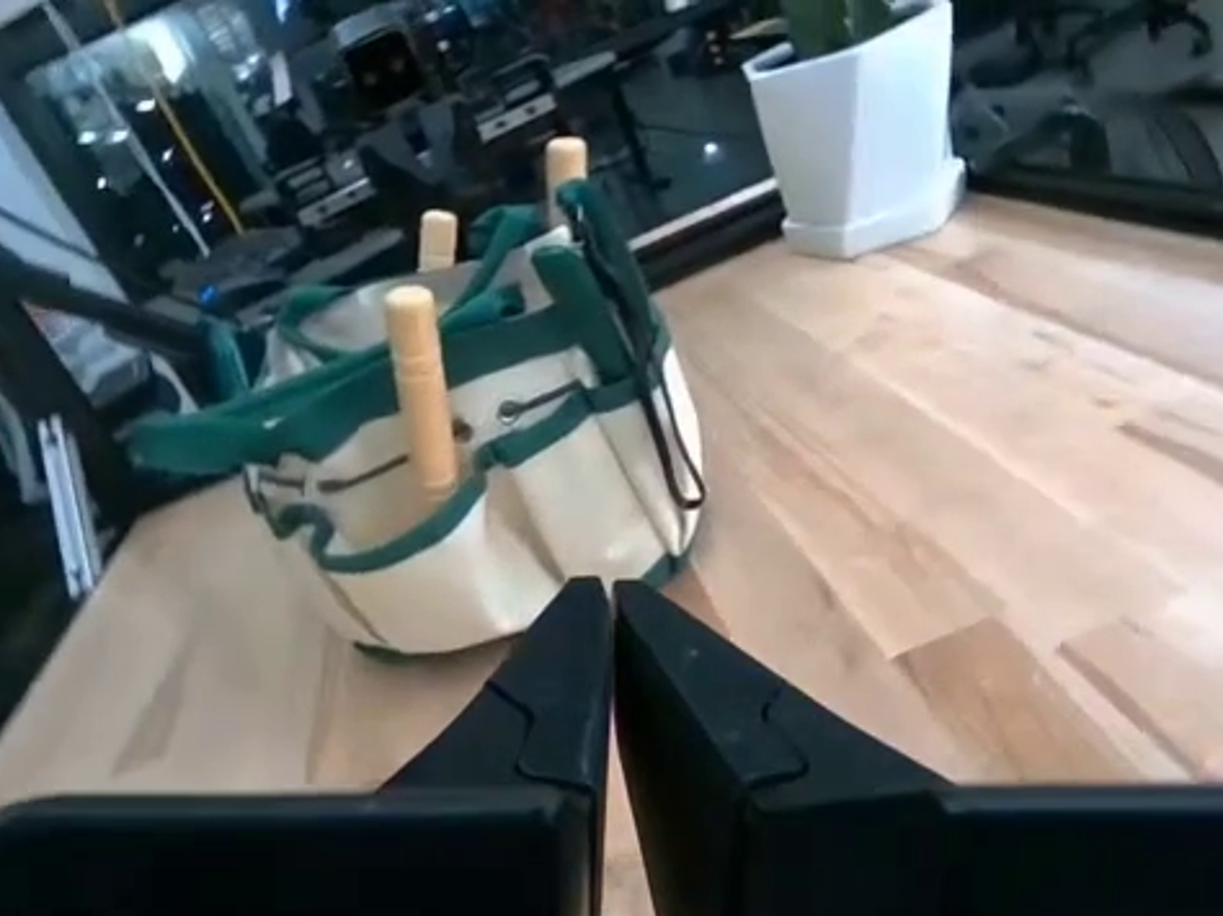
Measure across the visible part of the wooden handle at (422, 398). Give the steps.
Physical span ≈ 7.9 cm
Opposite edges: (407, 286), (437, 501)
Span in the image = sqrt((437 - 407)^2 + (501 - 286)^2) = 217 px
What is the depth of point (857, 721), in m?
0.269
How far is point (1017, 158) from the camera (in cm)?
57.6
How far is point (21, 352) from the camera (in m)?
0.650
